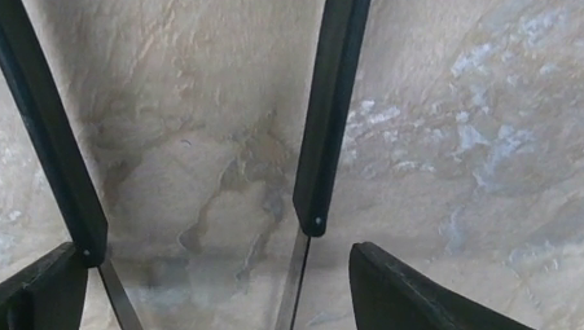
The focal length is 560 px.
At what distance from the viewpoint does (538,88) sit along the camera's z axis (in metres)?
0.160

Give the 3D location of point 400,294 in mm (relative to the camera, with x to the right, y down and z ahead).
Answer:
(20, 25, 110)

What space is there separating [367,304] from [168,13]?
0.083 metres

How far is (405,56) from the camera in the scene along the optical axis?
149mm

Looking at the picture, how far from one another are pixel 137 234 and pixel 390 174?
0.072 m

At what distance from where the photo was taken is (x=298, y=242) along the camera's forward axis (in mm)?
163

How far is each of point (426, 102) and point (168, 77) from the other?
0.068 meters

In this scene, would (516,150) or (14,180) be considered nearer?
(14,180)

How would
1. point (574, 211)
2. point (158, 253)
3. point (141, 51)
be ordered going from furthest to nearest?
point (574, 211) → point (158, 253) → point (141, 51)

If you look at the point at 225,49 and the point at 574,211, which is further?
the point at 574,211

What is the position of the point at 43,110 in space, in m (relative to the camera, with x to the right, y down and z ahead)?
(-0.057, -0.013, 0.125)

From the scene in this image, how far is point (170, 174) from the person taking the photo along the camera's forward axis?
0.147 meters

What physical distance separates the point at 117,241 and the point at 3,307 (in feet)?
0.198

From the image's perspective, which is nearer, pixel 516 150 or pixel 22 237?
pixel 22 237

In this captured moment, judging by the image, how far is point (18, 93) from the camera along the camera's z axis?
121mm

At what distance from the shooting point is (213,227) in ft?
0.511

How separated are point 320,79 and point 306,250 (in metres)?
0.050

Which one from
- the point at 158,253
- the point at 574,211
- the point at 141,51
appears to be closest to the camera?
the point at 141,51

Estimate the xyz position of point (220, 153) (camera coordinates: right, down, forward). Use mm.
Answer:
(-19, -3, 148)

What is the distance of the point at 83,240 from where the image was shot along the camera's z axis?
13.8 centimetres

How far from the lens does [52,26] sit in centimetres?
12.8

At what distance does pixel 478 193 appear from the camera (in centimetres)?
16.9

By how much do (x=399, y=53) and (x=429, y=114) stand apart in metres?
0.019
